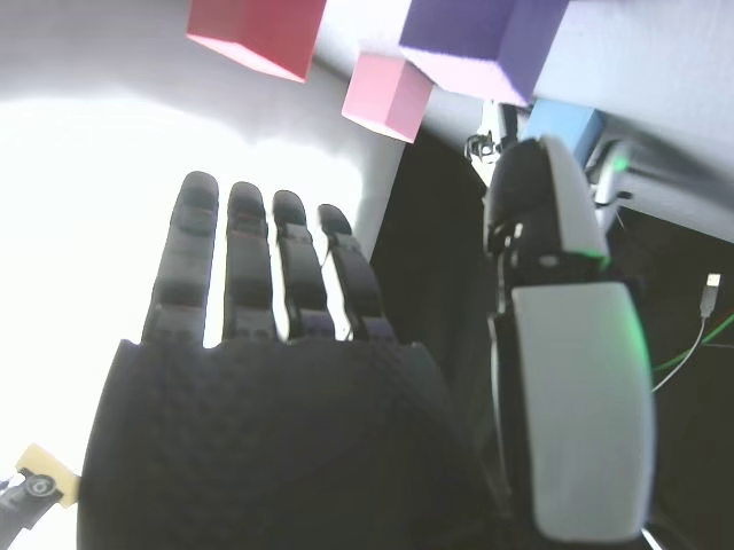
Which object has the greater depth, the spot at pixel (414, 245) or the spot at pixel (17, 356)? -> spot at pixel (414, 245)
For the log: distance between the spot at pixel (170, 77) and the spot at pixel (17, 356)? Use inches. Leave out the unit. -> 14.6
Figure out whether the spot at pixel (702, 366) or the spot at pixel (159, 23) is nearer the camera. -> spot at pixel (159, 23)
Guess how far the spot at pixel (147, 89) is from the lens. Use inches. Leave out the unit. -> 15.4
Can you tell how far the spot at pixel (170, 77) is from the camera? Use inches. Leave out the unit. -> 15.8
